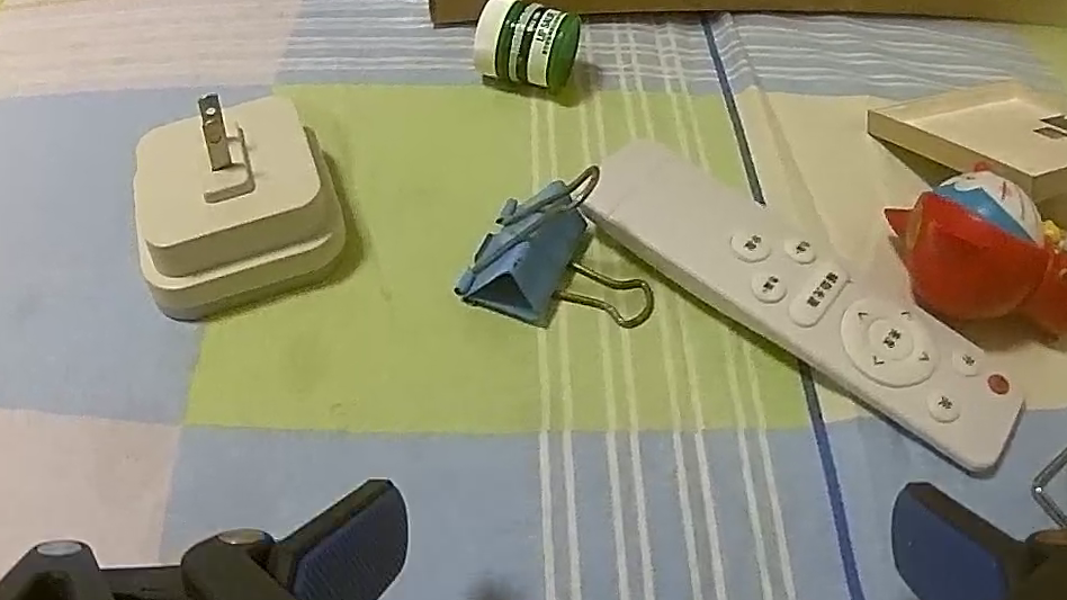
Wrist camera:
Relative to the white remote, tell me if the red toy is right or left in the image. right
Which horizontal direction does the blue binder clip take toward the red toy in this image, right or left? right
